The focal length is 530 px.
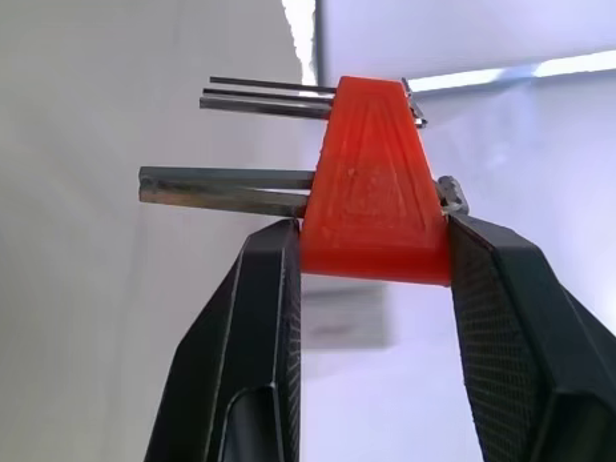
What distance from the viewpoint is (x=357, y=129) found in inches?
4.60

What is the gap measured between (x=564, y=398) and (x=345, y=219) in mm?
49

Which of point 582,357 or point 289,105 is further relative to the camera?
point 289,105

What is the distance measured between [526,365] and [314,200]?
0.05 m

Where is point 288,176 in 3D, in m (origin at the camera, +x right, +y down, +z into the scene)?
(-0.004, -0.012, 0.110)

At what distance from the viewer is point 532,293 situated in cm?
7.0

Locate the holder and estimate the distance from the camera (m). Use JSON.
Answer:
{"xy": [375, 199], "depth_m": 0.102}

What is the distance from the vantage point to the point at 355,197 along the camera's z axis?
102 millimetres

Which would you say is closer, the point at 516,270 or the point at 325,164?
the point at 516,270

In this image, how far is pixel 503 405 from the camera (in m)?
0.07

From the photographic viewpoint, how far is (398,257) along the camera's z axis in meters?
0.09

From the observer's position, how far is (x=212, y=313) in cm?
7.1

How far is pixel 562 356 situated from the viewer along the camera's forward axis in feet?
0.21

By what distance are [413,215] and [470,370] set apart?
0.03 meters

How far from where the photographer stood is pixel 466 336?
8.5cm

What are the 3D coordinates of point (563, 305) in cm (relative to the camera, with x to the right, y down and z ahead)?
(3.3, 1.0, 6.9)

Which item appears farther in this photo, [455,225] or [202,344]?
[455,225]
